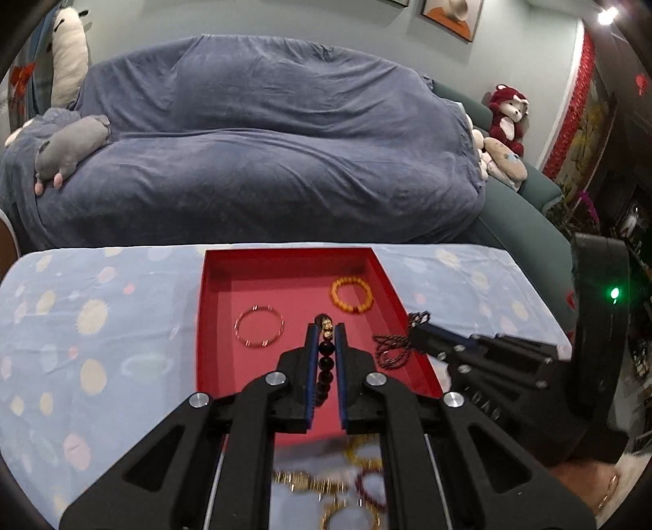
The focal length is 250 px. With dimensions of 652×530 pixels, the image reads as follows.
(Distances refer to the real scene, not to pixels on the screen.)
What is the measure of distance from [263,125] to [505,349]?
1.118 m

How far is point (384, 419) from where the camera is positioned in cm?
6.3

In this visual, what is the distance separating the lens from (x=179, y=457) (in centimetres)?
4.0

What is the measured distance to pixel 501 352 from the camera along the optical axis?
14.1cm

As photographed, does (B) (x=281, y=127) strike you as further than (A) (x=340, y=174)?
Yes

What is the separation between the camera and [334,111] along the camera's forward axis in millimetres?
1005

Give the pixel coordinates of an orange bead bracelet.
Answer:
(351,294)

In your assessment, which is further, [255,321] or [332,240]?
[332,240]

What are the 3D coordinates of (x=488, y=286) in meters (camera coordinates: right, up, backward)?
(0.344, -0.046, -0.448)

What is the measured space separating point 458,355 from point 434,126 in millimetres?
1317

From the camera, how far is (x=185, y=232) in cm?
72.3

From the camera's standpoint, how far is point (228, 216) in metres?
0.746

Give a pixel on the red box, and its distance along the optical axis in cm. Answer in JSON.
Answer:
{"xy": [212, 326], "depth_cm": 27.5}

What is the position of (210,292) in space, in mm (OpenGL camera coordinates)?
(-153, -36, -308)

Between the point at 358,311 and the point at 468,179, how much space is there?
1105 mm

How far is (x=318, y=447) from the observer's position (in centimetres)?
20.6

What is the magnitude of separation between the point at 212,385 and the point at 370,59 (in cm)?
160.5

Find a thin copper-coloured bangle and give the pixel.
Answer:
(259, 330)

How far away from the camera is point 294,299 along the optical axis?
13.34 inches

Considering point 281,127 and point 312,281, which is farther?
point 281,127
